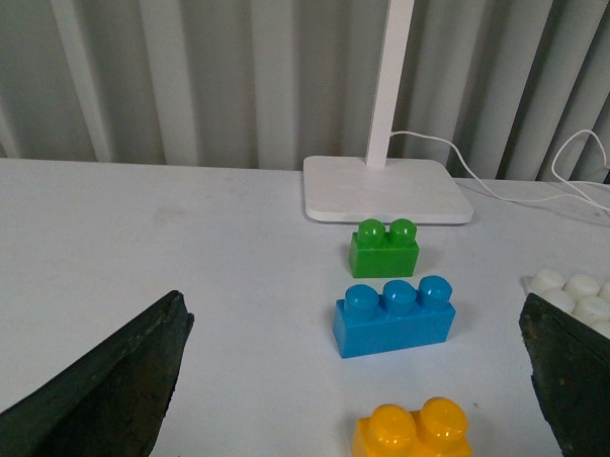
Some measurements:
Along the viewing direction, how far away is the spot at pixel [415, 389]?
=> 30.8 cm
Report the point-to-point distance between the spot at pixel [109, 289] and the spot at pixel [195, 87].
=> 35.9 cm
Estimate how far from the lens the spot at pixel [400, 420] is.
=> 22.6 cm
